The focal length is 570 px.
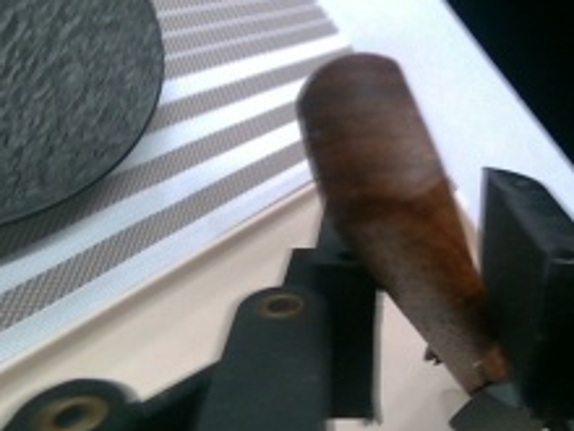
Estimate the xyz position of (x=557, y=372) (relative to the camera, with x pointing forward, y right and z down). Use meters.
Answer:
(0.078, 0.039, 0.023)

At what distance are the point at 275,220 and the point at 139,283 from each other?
7.7 cm

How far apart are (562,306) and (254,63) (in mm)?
284

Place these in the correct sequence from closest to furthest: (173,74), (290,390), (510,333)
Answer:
(290,390) → (510,333) → (173,74)

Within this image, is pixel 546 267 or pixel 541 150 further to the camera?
pixel 541 150

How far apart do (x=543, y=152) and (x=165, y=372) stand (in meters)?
0.38

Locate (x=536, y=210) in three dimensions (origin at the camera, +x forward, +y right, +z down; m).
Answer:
(0.081, 0.038, -0.001)

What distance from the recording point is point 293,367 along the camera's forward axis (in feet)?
0.22

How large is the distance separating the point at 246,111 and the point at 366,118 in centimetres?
24.4

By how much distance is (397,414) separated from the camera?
26.3cm

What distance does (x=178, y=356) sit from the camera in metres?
0.22

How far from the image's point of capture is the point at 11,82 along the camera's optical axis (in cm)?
23.6

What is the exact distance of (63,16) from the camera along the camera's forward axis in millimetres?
260

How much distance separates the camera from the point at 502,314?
0.286 ft

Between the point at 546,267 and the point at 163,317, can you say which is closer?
the point at 546,267

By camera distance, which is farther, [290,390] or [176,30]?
[176,30]

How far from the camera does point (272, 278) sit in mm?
262

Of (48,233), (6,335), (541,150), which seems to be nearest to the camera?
(6,335)

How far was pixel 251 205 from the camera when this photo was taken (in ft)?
0.92

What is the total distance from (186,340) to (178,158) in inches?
3.47

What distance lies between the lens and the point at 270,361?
6.7cm

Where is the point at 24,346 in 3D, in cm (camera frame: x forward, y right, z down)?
(20.4, -8.6, 4.4)

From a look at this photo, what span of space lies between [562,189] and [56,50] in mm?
389
